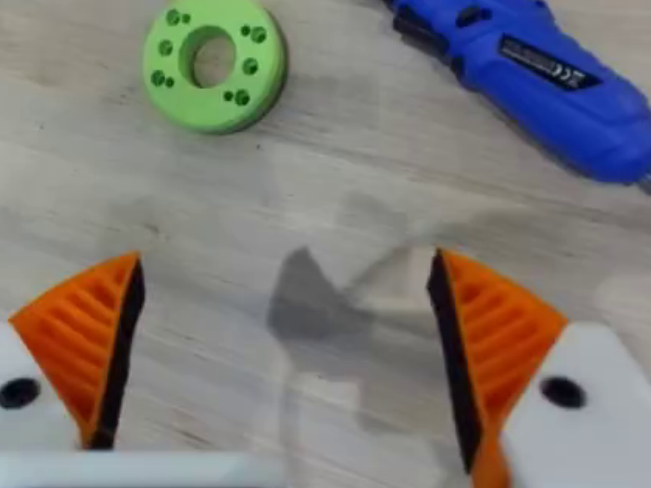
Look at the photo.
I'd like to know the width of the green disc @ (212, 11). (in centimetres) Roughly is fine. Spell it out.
nine centimetres

